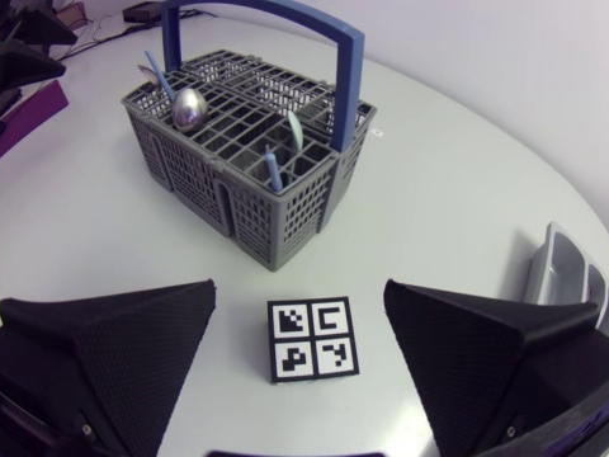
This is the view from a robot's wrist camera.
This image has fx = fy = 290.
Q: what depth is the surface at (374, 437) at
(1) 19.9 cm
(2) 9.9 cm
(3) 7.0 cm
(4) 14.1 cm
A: 1
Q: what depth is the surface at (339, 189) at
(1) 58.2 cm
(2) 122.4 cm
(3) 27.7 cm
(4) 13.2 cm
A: 3
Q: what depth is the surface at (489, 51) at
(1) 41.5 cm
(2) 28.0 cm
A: 1
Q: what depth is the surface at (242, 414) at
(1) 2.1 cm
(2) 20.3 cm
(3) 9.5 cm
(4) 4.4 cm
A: 2
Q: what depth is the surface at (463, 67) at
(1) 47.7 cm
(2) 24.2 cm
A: 1
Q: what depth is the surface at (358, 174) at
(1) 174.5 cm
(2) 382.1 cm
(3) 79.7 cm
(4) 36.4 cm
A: 4
